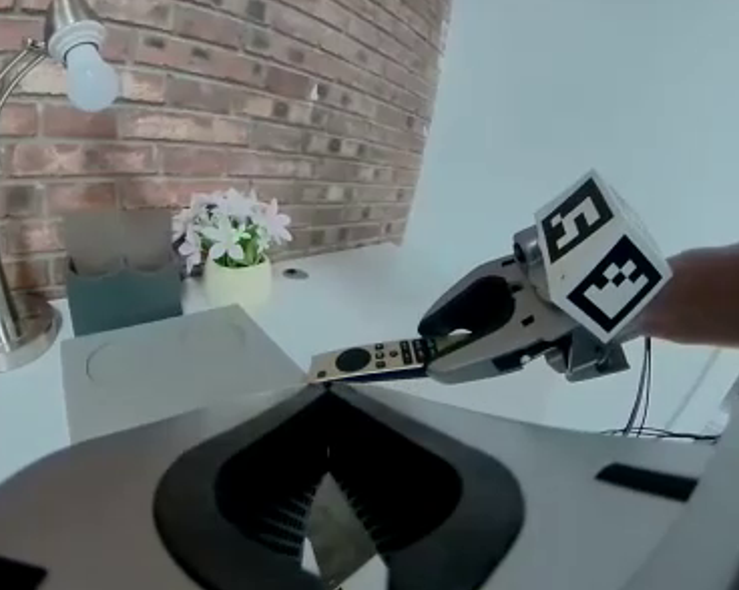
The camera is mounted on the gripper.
The point at (382,195) is how far from the camera?
(a) 91.2cm
(b) 46.5cm
(c) 23.7cm
=> a
camera to the point at (298,352) distance pls
(a) 80.3cm
(b) 44.7cm
(c) 13.9cm
(d) 24.9cm
=> b
Estimate how far from the lens the point at (314,83) is.
(a) 81.5cm
(b) 53.9cm
=> b
How far is the point at (543,249) from where the picture was taken?
(a) 57.0cm
(b) 29.0cm
(c) 40.6cm
(d) 20.7cm
=> d
Tell me which of the point at (571,261) and the point at (211,221) is more distant from the lens.
(a) the point at (211,221)
(b) the point at (571,261)
=> a
Distance of the point at (482,344) from the lens?
(a) 23.4cm
(b) 10.9cm
=> a
